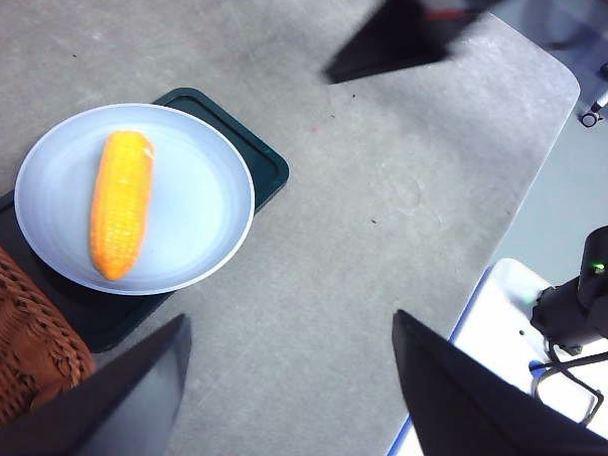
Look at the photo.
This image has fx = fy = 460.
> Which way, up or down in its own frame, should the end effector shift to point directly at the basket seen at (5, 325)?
down
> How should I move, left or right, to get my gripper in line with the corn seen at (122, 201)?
left
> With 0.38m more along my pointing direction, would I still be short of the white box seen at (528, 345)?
no
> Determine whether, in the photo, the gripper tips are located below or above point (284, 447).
above
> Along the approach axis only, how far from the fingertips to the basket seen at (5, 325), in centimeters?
17.1cm
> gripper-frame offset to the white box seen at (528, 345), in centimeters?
right: 24.1cm, down: 22.1cm, forward: 29.1cm
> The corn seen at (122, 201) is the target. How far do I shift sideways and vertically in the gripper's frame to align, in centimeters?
left: 14.6cm, down: 5.4cm
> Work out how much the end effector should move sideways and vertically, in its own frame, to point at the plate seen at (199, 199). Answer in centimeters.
left: 9.4cm, down: 7.4cm
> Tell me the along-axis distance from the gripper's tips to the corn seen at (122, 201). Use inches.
10.3in
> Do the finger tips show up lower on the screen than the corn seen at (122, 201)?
yes
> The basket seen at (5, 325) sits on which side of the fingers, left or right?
left
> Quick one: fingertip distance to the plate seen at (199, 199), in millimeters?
346mm
